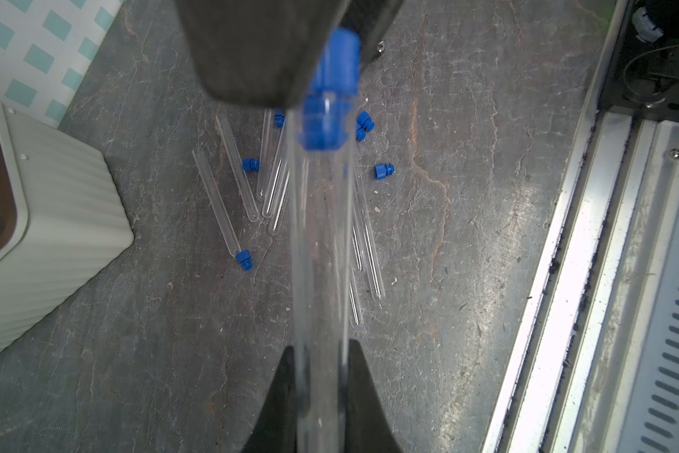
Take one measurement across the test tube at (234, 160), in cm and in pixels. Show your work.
Physical size ≈ 15.9 cm
Endpoints: (219, 113), (255, 221)
Size in pixels = √((255 - 219)² + (221 - 113)²) = 114 px
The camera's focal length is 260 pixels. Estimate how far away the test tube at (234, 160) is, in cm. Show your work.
Depth = focal length × physical size / size in pixels = 260 × 15.9 / 114 = 36.3 cm
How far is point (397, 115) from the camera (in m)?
0.309
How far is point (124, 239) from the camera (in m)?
0.341
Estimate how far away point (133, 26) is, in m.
0.445
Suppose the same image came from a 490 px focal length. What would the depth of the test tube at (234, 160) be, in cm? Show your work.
Depth = focal length × physical size / size in pixels = 490 × 15.9 / 114 = 68.3 cm
